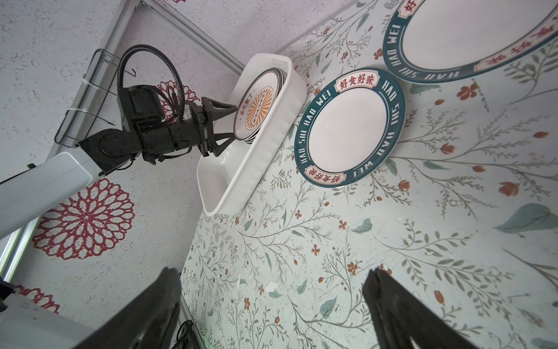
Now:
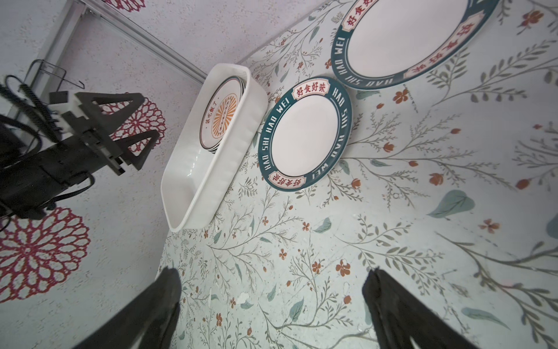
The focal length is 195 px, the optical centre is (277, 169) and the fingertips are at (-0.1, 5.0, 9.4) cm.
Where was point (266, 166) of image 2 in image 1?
[302, 159]
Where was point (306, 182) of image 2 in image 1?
[346, 179]
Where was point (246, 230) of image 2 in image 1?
[278, 221]
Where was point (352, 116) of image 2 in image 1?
[405, 112]
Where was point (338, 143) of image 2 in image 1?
[386, 141]
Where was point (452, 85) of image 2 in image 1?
[539, 80]
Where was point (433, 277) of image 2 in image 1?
[497, 299]
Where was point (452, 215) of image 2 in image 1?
[528, 232]
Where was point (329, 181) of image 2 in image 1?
[372, 180]
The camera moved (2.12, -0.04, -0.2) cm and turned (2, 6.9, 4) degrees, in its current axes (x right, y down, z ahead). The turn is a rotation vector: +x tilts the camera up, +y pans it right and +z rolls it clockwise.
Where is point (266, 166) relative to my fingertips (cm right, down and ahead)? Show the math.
Same point in image 1: (302, 159)
Lens distortion: small
Without the rotation = (302, 159) rotated by (-2, -6.9, -4) degrees = (278, 165)
Parallax in x = 278 - 266 = 12 px
Pixels from centre = 278 - 277 = 1 px
Depth = (focal length · move right - pixels from centre · move ahead) / parallax = (195 · 2.12 - 1 · (-0.2)) / 12 = (413.4 - (-0.2)) / 12 = 413.6 / 12 = 34.5 cm
Right of the camera = (x - centre x) · depth / focal length = (266 - 277) · 34.5 / 195 = -1.9 cm
Down from the camera = (y - centre y) · depth / focal length = (166 - 169) · 34.5 / 195 = -0.5 cm
Offset = (right, down, depth) - fingertips = (-1.9, -0.5, 34.5) - (-0.1, 5.0, 9.4) = (-1.8, -5.5, 25.1) cm
Would the fingertips close on that exact spot? no
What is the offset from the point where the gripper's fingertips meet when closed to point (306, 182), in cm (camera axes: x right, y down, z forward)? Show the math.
Same point in image 1: (346, 179)
Lens distortion: small
Without the rotation = (346, 179) rotated by (-2, -6.9, -4) degrees = (321, 181)
Parallax in x = 321 - 306 = 15 px
Pixels from centre = 321 - 277 = 44 px
Depth = (focal length · move right - pixels from centre · move ahead) / parallax = (195 · 2.12 - 44 · (-0.2)) / 15 = (413.4 - (-8.8)) / 15 = 422.2 / 15 = 28.1 cm
Right of the camera ≈ 4.2 cm
Down from the camera ≈ 1.7 cm
Offset = (right, down, depth) - fingertips = (4.2, 1.7, 28.1) - (-0.1, 5.0, 9.4) = (4.3, -3.3, 18.7) cm
Would the fingertips close on that exact spot? no
